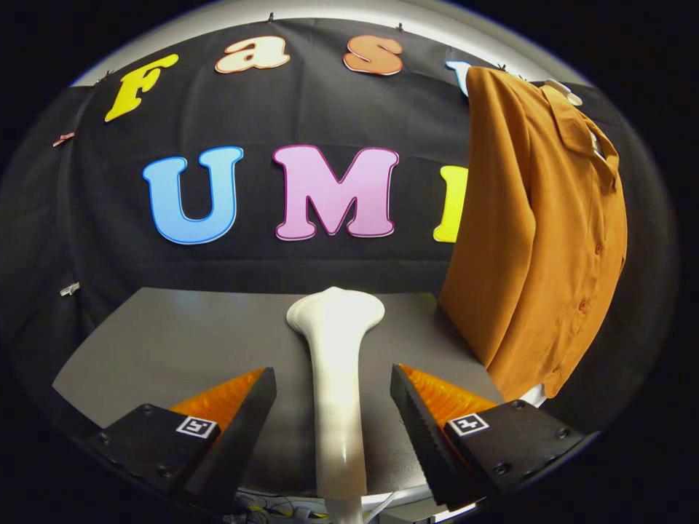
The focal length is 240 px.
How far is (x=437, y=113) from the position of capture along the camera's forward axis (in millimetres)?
613

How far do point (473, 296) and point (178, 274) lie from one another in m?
0.782

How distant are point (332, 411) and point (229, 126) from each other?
0.733 metres

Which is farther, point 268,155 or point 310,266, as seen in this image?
point 310,266

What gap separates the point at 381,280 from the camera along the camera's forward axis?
30.79 inches

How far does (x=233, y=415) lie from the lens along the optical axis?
0.251 ft

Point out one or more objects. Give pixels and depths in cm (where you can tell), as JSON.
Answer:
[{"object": "white garment steamer", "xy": [338, 378], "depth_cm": 17.4}, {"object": "orange-brown button-front shirt", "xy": [540, 233]}, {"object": "grey table", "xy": [169, 342], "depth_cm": 22.4}]

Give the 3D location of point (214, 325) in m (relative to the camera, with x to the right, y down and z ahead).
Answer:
(-0.178, 0.096, 0.269)

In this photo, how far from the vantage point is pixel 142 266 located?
57.3cm

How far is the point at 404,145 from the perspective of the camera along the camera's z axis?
63.4 centimetres

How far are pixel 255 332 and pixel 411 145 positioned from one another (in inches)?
27.87

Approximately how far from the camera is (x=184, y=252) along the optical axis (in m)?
0.600

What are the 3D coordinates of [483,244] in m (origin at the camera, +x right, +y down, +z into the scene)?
(0.135, -0.022, 0.213)

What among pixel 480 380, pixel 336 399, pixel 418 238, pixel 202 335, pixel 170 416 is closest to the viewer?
pixel 170 416

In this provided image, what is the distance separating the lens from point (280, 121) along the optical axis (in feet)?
1.737

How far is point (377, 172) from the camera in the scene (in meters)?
0.643

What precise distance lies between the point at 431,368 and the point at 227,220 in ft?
2.077

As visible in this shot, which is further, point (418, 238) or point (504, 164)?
point (418, 238)
